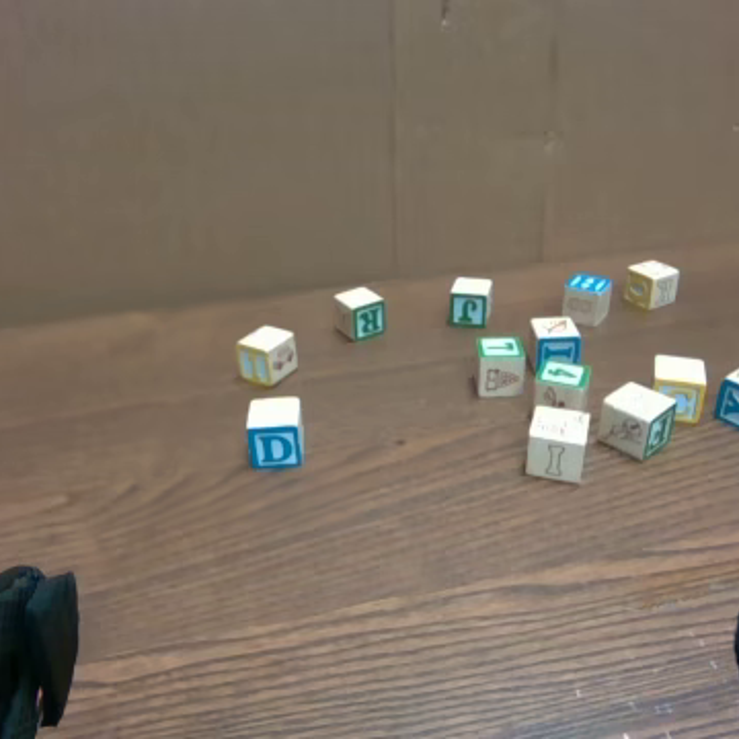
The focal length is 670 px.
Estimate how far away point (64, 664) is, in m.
0.10
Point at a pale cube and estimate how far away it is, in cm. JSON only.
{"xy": [559, 428], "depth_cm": 36.9}
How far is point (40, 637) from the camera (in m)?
0.09
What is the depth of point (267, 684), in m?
0.27
